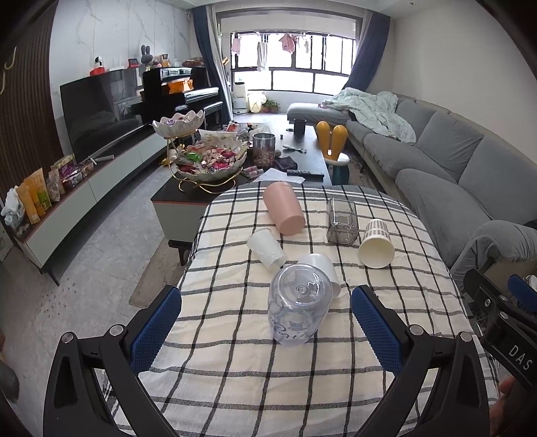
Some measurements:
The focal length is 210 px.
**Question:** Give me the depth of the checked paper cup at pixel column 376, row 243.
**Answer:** From where the picture was taken, the checked paper cup at pixel column 376, row 243 is about 13 inches away.

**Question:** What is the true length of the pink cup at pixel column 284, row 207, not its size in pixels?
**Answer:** Measured along its longest side, the pink cup at pixel column 284, row 207 is about 5 inches.

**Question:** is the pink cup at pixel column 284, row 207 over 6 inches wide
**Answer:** No

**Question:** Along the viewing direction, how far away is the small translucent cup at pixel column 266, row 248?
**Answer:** The camera is separated from the small translucent cup at pixel column 266, row 248 by 14 inches.

